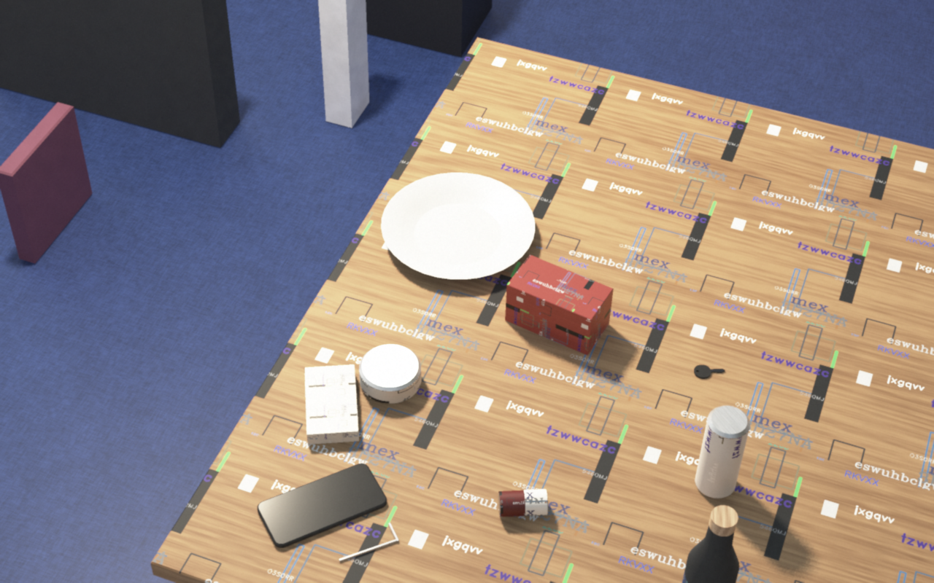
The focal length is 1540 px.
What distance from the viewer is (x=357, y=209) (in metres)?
3.70

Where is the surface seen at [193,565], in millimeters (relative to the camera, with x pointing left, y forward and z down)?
(341, 1919, 342)

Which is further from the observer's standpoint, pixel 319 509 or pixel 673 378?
pixel 673 378

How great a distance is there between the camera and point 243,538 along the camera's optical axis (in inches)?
76.71

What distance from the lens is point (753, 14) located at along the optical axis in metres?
4.28

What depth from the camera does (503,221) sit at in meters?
2.35

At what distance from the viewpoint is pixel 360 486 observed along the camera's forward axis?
2.00 metres

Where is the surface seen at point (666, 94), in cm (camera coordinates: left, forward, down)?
(-33.4, 257.7, -33.0)

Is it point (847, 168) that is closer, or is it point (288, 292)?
point (847, 168)

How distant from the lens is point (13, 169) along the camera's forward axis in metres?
3.37

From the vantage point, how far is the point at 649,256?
2311 millimetres

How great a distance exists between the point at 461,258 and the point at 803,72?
82.20 inches

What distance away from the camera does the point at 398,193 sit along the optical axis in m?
2.36

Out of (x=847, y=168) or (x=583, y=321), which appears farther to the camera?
(x=847, y=168)

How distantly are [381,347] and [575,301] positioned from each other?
0.28 metres

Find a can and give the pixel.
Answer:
(722, 451)

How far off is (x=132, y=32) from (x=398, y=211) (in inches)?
62.19

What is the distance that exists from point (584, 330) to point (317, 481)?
42.9 cm

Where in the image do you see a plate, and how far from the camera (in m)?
[457, 226], 2.342 m
